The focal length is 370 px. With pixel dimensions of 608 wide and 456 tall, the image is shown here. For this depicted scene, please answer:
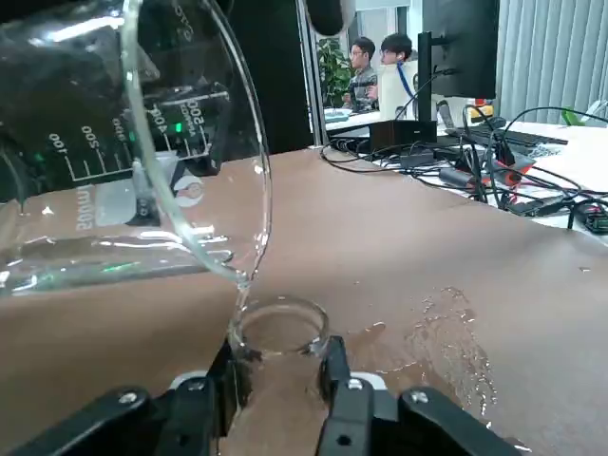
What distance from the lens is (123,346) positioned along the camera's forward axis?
0.374m

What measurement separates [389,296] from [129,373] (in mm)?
265

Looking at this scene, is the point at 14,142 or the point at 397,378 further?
the point at 397,378

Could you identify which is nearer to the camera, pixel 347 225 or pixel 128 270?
pixel 128 270

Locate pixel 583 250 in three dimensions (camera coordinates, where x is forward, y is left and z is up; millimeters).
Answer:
(435, -332, -25)

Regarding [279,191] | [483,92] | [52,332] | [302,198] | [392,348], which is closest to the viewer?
[392,348]

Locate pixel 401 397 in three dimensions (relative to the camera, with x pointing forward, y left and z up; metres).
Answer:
(0.103, -0.027, -0.047)

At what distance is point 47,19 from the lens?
0.227 metres

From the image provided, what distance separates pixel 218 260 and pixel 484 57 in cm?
97.4

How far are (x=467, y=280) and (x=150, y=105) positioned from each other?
35.6cm

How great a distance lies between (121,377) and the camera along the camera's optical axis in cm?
33.0

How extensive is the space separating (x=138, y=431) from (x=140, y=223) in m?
0.165

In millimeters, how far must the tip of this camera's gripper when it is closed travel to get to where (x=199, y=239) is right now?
112

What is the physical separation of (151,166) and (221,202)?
60mm

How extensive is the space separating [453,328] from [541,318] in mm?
80

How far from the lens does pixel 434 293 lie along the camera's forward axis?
391 mm

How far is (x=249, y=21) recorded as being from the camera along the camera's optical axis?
1.189 meters

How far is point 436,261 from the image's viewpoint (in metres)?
0.455

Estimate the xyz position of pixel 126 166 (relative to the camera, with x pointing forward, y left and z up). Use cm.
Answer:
(23.7, 11.6, 4.1)

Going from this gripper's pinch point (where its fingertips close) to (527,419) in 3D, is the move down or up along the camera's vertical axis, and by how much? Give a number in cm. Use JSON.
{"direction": "down", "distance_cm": 7.1}

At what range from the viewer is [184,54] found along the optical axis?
0.255 metres

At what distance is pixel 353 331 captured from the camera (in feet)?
1.151

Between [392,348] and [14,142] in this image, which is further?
[392,348]

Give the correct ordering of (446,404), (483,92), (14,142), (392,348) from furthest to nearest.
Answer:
(483,92)
(392,348)
(14,142)
(446,404)

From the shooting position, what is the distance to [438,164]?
88.7 centimetres

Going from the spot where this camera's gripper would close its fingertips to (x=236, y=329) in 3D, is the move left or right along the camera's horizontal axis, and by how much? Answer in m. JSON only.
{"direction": "left", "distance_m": 0.020}

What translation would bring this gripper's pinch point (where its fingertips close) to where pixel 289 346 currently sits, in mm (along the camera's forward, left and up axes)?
(7, -1, 3)
